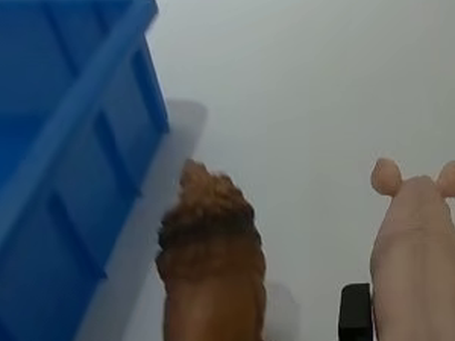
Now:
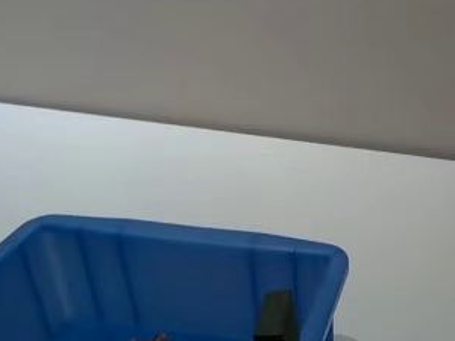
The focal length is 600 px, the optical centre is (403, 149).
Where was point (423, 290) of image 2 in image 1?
[276, 54]
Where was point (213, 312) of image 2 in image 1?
[28, 85]
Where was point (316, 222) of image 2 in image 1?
[164, 3]
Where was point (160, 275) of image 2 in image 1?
out of view
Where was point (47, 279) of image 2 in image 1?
out of view
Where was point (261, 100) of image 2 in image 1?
out of view
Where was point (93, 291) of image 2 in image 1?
out of view
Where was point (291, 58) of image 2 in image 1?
out of view
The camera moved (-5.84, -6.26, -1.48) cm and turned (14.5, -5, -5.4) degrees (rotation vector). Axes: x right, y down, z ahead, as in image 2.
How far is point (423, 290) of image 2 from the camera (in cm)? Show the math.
Same point in image 1: (276, 54)
Lens distortion: small
Corrected for the turn = (276, 54) rotated by (-14.5, 5, 5.4) degrees = (333, 198)
Shift in y = 198 - 290 = -92 px
Pixels from centre = 198 - 149 = 49 px
Depth = (focal length · move down - pixels from centre · move ahead) / shift = (600 · (-6.26) - 49 · (-1.48)) / (-92) = (-3756 - (-72.52)) / (-92) = -3683.48 / (-92) = 40.0 cm
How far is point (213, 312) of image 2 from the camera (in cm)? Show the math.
Same point in image 1: (28, 85)
Lens distortion: too large to triangulate
Depth by eye ≈ 33.7 cm
